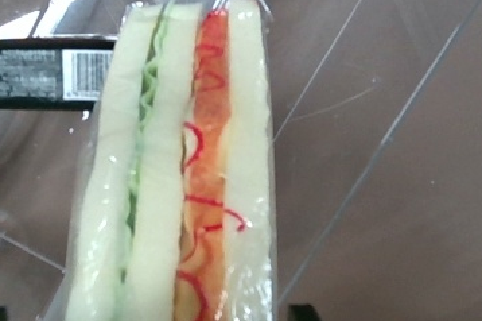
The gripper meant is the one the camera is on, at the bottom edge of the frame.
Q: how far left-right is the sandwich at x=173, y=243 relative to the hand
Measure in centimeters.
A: right by 0.7
